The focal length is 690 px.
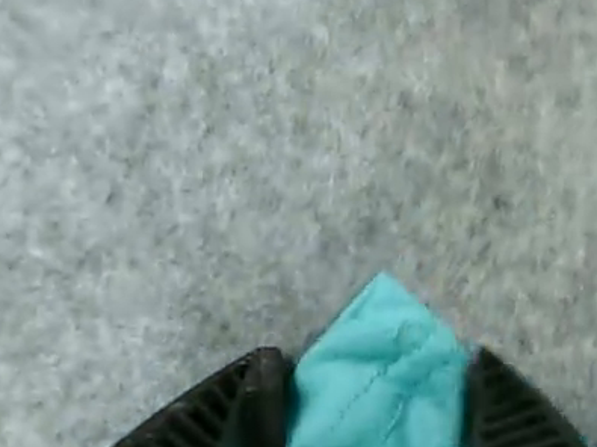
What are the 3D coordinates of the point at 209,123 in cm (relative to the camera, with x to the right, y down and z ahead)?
(-1.9, -2.1, 14.8)

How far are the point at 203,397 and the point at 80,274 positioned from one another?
4.3 cm

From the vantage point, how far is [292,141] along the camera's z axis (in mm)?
150

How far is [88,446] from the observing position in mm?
138

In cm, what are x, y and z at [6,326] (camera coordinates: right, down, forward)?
(-5.9, 2.1, 13.9)

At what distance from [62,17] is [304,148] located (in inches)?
2.25

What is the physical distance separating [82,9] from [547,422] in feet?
0.394

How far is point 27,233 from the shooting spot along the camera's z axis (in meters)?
0.141

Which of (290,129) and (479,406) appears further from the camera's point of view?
(290,129)

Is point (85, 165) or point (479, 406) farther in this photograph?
point (85, 165)

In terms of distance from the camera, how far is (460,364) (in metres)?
0.130

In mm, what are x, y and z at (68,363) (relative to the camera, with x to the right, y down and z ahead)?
(-47, 29, 140)

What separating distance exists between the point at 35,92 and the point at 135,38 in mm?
23

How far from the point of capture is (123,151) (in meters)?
0.145

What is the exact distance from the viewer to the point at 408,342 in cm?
13.1

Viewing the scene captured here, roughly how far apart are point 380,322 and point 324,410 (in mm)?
20

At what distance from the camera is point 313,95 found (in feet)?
0.495

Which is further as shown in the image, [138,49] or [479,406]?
[138,49]

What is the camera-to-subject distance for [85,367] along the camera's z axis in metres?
0.140

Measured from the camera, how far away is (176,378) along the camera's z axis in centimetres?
14.2

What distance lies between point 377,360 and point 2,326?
0.248 feet
